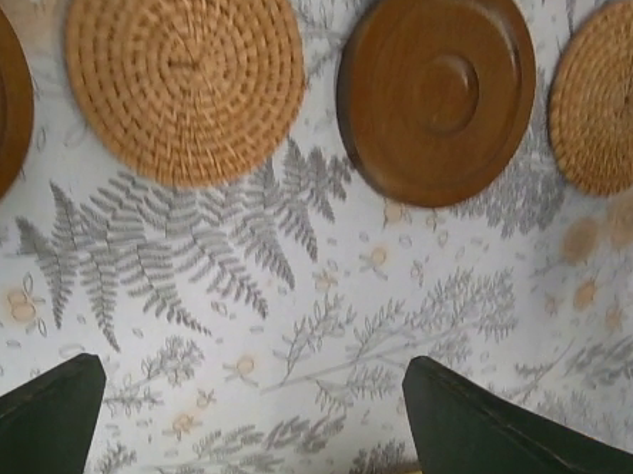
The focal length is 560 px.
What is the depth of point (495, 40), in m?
0.265
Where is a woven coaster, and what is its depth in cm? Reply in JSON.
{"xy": [184, 53], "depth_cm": 21.8}
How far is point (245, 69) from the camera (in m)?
0.229
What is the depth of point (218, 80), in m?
0.226
